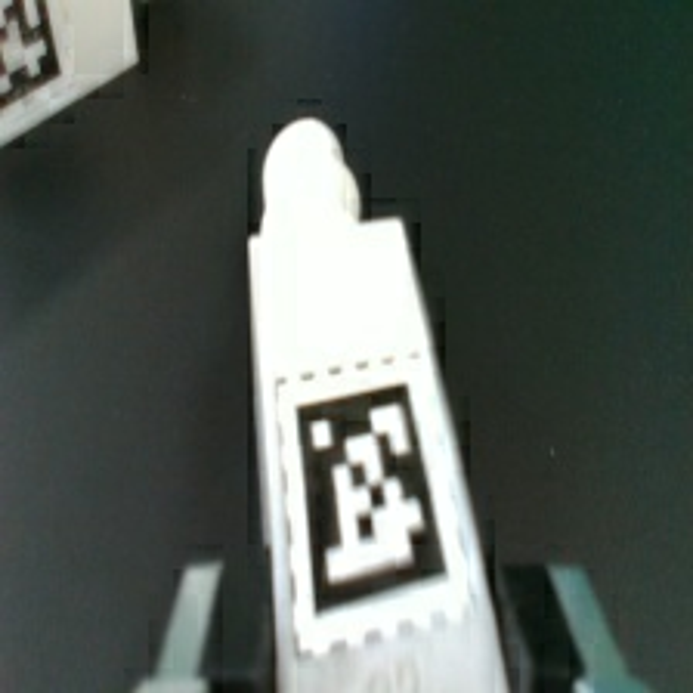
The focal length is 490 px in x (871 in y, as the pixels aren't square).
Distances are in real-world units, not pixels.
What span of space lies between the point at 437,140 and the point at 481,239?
0.026 metres

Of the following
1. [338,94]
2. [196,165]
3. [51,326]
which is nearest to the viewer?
[51,326]

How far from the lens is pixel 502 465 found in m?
0.115

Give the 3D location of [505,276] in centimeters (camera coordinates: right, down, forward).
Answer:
(4.3, -1.0, 13.7)

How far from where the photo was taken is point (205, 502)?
0.102 m

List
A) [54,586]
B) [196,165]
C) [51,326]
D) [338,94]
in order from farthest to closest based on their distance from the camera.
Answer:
[338,94]
[196,165]
[51,326]
[54,586]

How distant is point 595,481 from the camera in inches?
4.60

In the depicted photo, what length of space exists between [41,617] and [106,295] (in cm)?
4.4

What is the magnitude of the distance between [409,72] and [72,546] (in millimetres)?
127

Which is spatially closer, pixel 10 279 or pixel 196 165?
pixel 10 279

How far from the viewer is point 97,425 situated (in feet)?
0.346

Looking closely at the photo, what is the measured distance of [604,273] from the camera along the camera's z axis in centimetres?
14.3

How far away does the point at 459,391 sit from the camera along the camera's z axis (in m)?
0.121

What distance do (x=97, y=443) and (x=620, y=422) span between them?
0.123 metres

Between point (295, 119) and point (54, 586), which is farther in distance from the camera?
point (295, 119)

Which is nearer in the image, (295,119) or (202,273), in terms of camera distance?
(202,273)

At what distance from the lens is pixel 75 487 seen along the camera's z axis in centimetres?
10.0

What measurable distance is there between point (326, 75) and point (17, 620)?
11.8cm

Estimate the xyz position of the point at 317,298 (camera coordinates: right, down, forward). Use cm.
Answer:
(-0.6, -0.4, 8.9)

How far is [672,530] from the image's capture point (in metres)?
0.114

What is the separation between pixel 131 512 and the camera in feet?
0.327

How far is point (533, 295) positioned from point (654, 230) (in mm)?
49

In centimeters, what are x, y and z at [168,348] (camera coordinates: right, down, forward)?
(-4.3, 0.1, 11.5)
